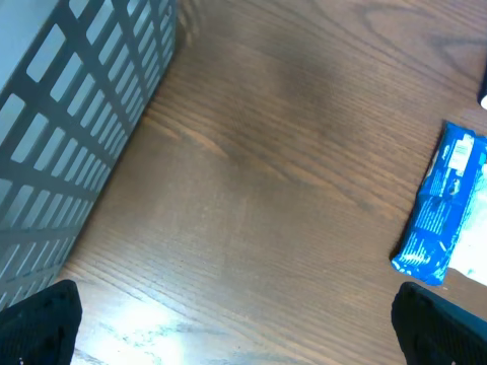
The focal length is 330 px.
I'm curious how long the blue Oreo cookie pack is. (in metres)
0.183 m

How far away does the blue Oreo cookie pack sit from the point where this was shot (metres)?
0.360 m

